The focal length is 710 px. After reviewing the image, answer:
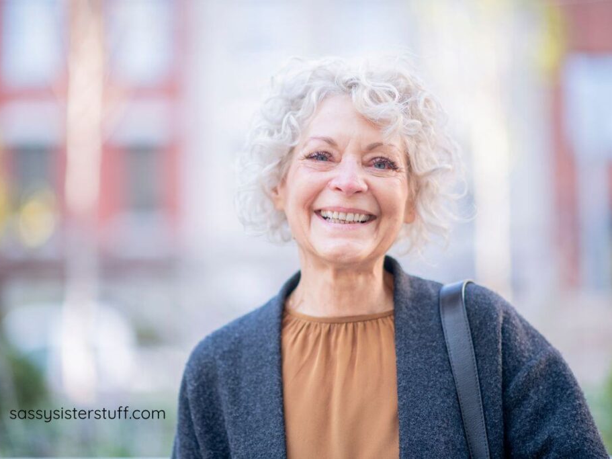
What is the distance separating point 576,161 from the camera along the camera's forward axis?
1603 cm

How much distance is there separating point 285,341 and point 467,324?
522mm

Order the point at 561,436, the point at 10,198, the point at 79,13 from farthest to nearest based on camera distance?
the point at 10,198, the point at 79,13, the point at 561,436

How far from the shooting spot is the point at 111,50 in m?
11.1

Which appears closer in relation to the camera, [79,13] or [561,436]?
[561,436]

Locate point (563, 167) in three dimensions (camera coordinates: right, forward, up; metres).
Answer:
(5.79, 16.03, 1.41)

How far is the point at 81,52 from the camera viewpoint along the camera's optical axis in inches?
363

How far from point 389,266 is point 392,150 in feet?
1.32

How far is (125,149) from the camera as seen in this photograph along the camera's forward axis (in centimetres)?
1681

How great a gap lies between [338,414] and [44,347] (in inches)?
337

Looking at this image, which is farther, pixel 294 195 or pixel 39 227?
pixel 39 227

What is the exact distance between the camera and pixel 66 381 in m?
7.21

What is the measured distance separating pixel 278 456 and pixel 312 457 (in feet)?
0.29

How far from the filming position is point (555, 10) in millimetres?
10370

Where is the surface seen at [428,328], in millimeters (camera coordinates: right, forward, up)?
(335, 1949, -271)

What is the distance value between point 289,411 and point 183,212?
1478 centimetres

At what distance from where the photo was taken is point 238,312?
12.5m

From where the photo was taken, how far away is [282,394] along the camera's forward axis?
6.35 ft

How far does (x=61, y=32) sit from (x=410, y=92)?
1597cm

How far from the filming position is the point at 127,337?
1288 centimetres

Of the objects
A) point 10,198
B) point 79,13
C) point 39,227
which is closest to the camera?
point 79,13

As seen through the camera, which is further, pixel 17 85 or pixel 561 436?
pixel 17 85

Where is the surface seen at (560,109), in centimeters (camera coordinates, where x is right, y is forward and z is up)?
(577, 1612, 271)
